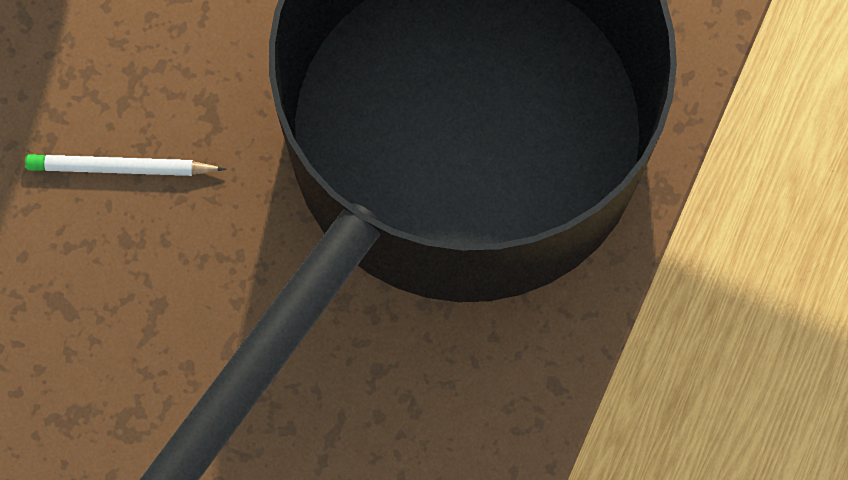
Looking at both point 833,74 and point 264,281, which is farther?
point 833,74

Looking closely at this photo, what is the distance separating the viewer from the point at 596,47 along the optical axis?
105.2 centimetres

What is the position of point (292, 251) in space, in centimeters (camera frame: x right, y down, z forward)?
(-7.1, 0.6, 102.4)

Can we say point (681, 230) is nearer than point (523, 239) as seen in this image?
No

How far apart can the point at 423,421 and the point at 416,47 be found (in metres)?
0.208

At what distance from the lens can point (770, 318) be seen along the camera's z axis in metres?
1.771

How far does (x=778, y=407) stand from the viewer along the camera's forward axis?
174.9 cm

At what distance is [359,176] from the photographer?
103.1cm

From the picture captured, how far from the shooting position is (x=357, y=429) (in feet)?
3.273

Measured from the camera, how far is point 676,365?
1759 mm

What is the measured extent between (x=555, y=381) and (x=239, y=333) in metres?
0.169

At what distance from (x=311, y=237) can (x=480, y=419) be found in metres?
0.134

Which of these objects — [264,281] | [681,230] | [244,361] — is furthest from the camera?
[681,230]

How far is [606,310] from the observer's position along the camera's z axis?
101.5 centimetres

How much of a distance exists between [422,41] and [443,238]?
0.114 metres

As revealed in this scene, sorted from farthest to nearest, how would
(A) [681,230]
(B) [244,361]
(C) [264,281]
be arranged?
1. (A) [681,230]
2. (C) [264,281]
3. (B) [244,361]

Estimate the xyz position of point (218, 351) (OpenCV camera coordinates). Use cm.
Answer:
(-10.9, 5.9, 100.9)

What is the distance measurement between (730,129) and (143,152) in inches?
35.56

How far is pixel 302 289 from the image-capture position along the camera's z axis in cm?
89.1

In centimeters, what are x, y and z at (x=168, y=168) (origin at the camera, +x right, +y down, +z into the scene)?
(-13.8, -3.9, 102.8)

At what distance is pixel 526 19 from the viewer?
41.58 inches

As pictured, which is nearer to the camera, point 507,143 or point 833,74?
point 507,143

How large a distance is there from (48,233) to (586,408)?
0.995ft
